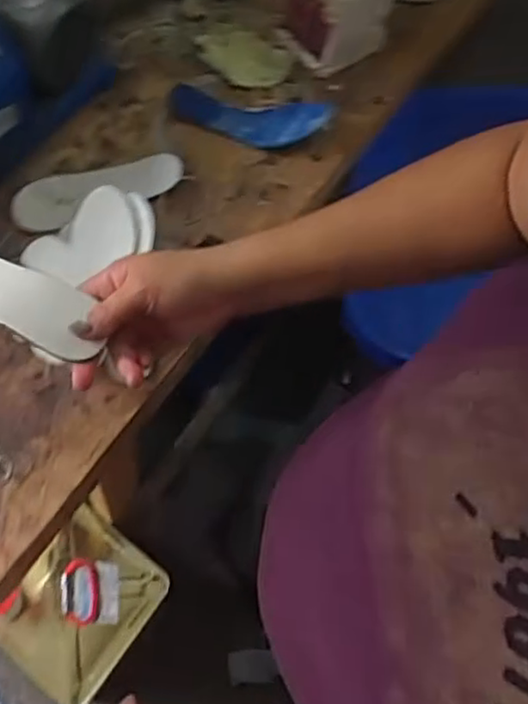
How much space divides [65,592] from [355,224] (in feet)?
2.512

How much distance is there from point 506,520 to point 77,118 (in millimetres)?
857

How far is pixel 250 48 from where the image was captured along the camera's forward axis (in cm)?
104.8

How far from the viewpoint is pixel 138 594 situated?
40.43 inches

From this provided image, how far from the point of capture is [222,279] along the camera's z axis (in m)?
0.482

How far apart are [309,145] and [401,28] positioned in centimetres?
32.4

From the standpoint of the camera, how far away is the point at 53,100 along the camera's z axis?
89.3 cm

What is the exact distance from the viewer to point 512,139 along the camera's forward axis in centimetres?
48.4

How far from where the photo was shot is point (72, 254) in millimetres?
794

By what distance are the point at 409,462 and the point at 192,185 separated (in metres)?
0.698

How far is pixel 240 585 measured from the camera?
1.325 metres

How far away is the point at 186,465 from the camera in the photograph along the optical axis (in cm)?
135.2

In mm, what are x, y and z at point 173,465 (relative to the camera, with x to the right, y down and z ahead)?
(-192, 219, 1343)

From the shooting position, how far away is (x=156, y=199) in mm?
891

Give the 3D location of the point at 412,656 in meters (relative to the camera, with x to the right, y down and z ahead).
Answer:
(0.049, 0.108, 0.268)

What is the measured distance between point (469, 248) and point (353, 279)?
0.079 metres

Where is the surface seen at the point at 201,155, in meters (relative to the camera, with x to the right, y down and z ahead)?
(-0.096, -0.282, 0.946)

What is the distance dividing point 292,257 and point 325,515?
7.27 inches
